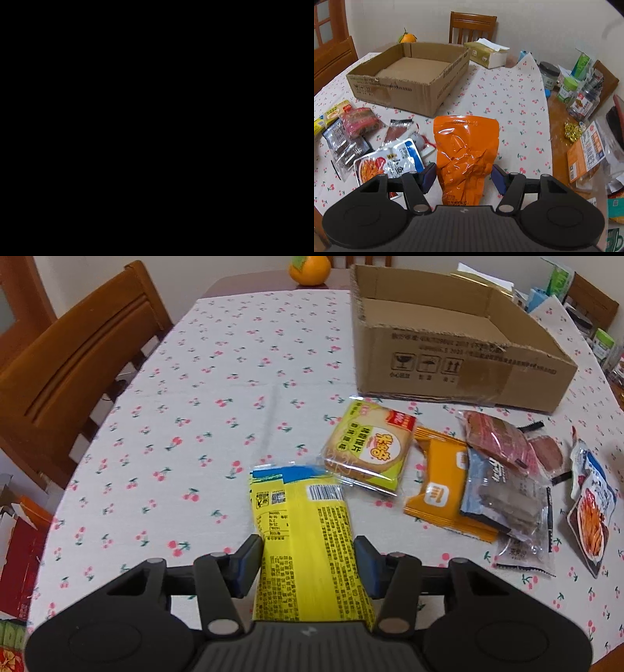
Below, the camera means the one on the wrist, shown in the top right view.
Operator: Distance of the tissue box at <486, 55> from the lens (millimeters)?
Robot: 405 millimeters, roughly.
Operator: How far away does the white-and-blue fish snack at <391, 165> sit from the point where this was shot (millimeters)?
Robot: Close to 188 millimeters.
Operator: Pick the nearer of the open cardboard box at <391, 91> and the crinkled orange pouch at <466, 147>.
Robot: The crinkled orange pouch sits closer.
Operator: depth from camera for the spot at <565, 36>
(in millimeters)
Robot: I'd say 780 millimeters.
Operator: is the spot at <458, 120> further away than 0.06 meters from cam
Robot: yes
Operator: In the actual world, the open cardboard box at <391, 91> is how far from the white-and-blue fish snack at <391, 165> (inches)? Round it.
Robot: The distance is about 6 inches.
